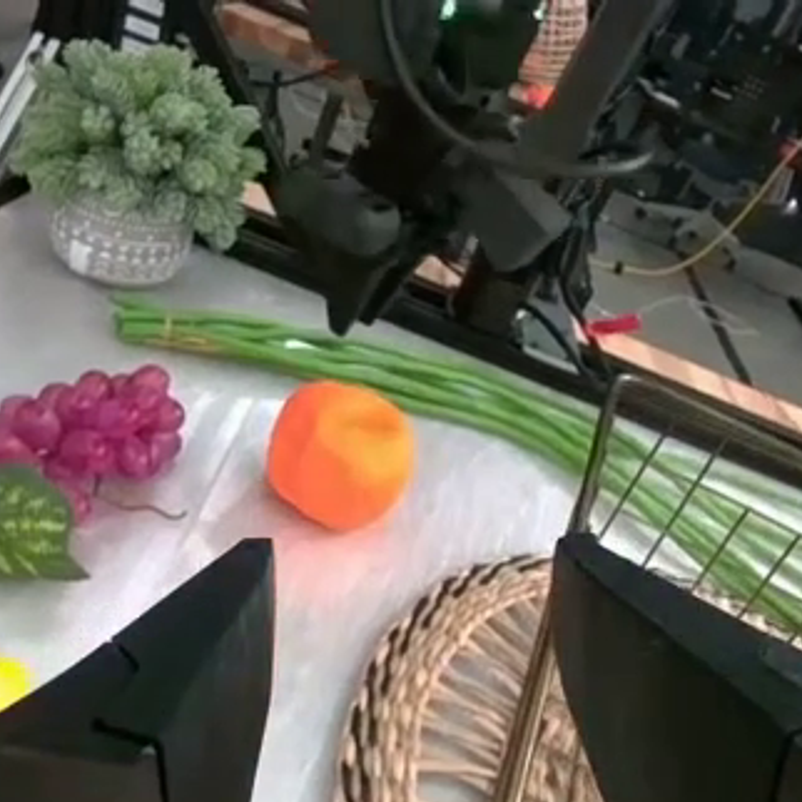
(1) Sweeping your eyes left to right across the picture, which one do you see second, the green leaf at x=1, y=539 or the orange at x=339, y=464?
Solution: the orange
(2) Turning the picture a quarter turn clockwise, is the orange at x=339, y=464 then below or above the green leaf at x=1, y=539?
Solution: below
